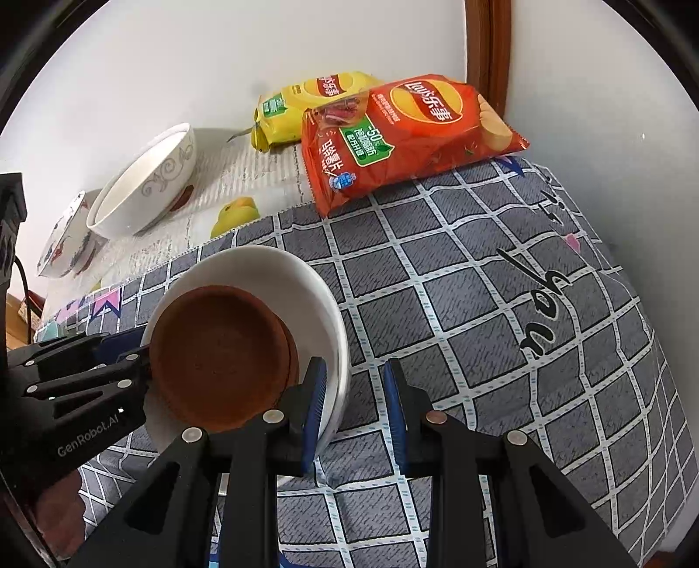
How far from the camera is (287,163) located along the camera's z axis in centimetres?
26.5

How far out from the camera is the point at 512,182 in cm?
20.2

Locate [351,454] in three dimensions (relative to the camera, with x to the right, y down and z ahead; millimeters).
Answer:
(-2, 82, 124)

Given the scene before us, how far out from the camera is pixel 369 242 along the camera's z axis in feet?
0.64

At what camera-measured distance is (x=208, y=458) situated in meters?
0.06

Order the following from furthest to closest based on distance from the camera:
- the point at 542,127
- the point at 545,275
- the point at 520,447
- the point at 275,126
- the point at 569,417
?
the point at 542,127 → the point at 275,126 → the point at 545,275 → the point at 569,417 → the point at 520,447

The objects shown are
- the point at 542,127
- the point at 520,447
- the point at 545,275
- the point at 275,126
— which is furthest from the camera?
the point at 542,127

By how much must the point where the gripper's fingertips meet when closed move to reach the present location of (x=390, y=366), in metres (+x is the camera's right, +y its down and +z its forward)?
(0.013, -0.008, -0.021)

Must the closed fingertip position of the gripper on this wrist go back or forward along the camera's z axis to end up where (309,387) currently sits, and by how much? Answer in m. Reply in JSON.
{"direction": "back", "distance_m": 0.037}

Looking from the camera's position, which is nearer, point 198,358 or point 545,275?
point 198,358

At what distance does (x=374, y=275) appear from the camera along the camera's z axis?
17.8cm

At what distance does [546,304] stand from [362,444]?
0.441 feet

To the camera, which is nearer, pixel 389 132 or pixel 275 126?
pixel 389 132

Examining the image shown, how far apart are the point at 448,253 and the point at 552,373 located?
0.347 feet

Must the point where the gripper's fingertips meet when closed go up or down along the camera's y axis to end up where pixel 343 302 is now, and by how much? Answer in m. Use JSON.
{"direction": "up", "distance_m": 0.034}

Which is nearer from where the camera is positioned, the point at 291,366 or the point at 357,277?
the point at 291,366

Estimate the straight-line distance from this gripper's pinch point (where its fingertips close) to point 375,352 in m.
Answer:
0.03

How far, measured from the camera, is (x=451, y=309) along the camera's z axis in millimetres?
155

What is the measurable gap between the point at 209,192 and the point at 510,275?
316 millimetres

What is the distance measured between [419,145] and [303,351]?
168mm

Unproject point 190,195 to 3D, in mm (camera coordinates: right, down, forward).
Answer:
(-210, -131, 279)

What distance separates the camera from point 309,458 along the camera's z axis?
68 millimetres

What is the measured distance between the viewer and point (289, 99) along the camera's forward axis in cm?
24.6

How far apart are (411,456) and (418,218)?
0.18 meters

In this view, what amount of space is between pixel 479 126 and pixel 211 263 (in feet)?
0.75

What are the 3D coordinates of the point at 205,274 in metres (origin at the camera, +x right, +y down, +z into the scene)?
(-0.085, -0.013, 0.136)

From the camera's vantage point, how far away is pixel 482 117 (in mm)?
175
